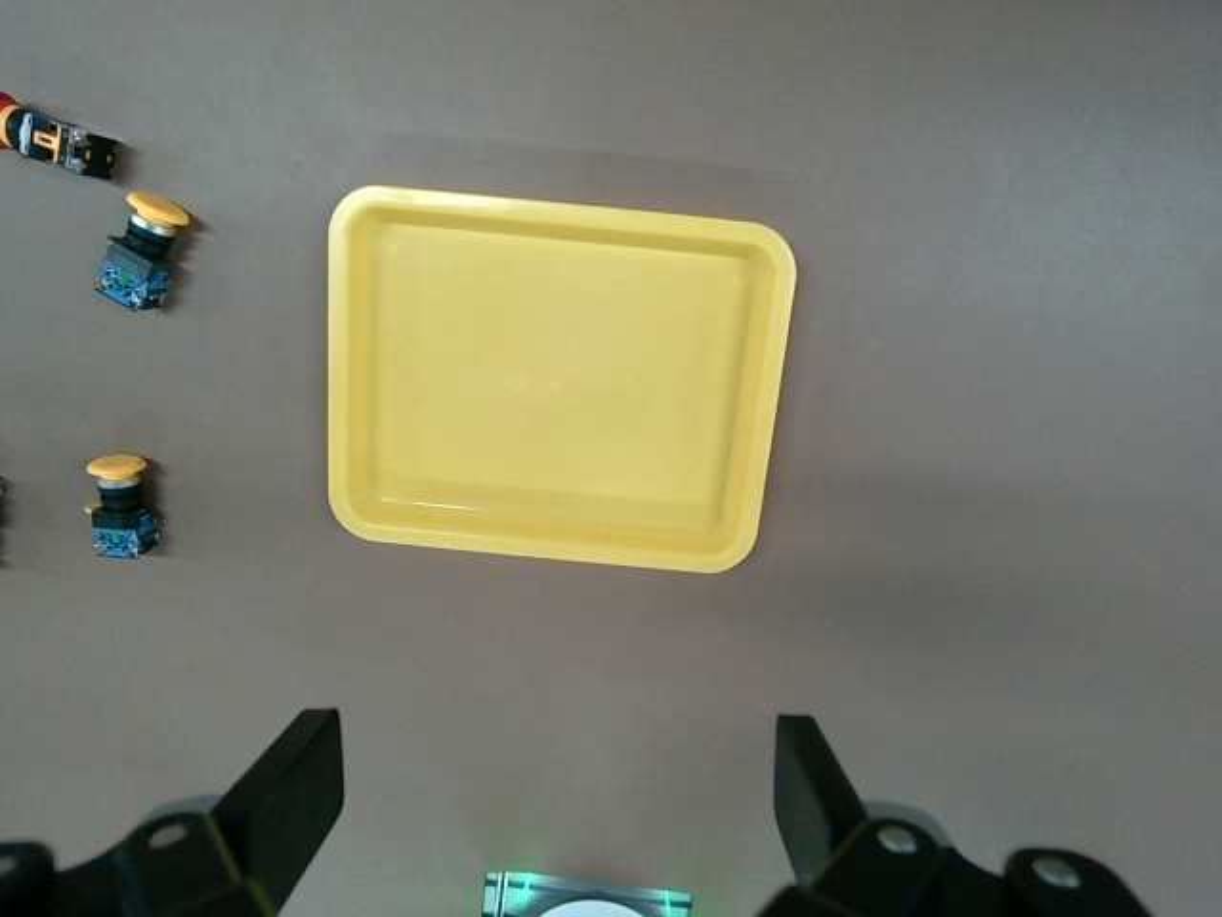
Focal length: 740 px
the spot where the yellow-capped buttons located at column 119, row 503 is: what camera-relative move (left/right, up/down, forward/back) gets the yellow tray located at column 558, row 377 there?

left 34.5 cm, then down 9.8 cm, then forward 0.2 cm

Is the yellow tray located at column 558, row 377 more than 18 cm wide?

yes

